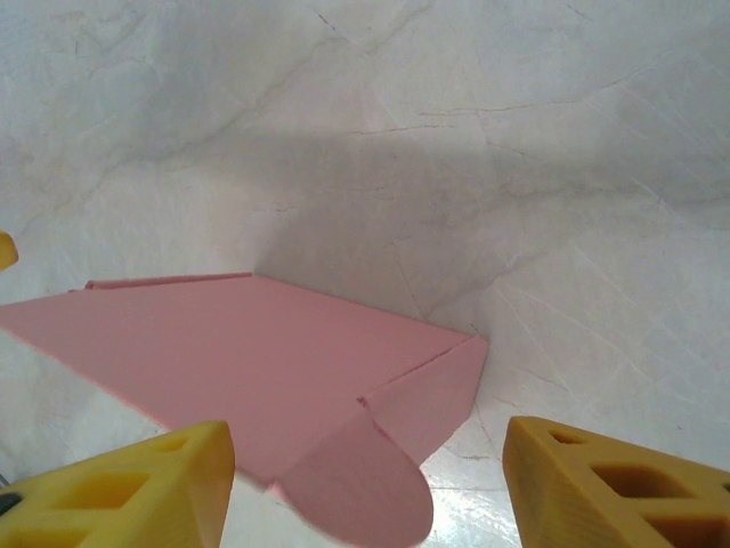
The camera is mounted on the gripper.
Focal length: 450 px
In terms of distance to the camera, which is greater: point (572,502) or the box at pixel (251,365)?
the box at pixel (251,365)
How far back from the lens is point (86,74)? (in m)
0.405m
Does point (188,468) appear closer to the camera than point (552,223) in this picture?
yes
which one closer to camera, point (127,154) or point (534,467)?
point (534,467)
How much distance separates the camera from point (319,58)? (in m)
0.264m
How far is the box at pixel (251,365) to point (552,223)? (in m)
0.139m
